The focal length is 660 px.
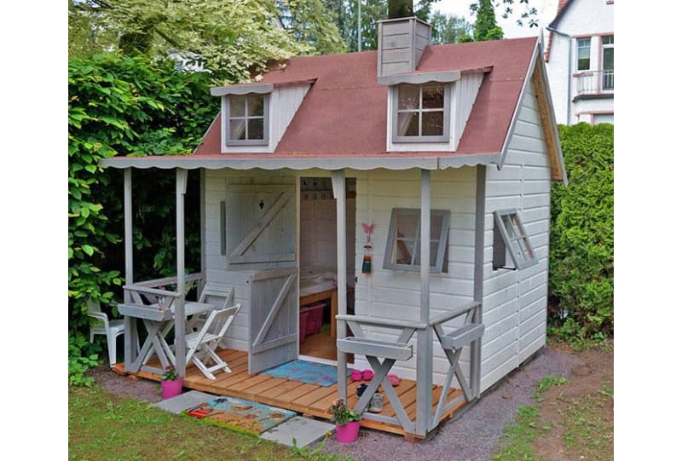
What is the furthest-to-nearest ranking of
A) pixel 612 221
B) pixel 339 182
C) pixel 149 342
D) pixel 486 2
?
pixel 486 2
pixel 612 221
pixel 149 342
pixel 339 182

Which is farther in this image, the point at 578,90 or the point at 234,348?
the point at 578,90

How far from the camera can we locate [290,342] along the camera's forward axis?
7.35 metres

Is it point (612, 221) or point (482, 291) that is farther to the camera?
point (612, 221)

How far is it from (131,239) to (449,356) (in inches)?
142

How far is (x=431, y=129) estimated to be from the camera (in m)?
6.46

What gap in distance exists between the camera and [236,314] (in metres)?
7.51

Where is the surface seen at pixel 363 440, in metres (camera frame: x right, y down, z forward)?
(0.19, 1.74, 5.49)

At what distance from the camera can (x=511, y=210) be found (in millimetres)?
6891

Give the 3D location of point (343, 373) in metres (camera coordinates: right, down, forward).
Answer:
(0.02, 1.23, 5.68)

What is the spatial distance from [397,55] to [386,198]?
176cm

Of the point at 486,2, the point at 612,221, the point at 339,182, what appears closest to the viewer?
the point at 339,182

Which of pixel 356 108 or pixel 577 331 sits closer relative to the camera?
pixel 356 108

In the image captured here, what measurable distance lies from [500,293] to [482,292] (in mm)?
623

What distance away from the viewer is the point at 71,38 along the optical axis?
35.8ft

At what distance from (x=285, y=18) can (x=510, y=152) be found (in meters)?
8.27

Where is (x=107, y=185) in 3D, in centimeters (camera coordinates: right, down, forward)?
(-260, -50, 741)

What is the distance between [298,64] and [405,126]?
2.43m

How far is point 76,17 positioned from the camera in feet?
34.0

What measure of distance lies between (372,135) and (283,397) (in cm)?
277

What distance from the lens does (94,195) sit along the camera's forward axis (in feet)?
24.3

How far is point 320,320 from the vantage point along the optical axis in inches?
331

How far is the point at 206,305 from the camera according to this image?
734 cm
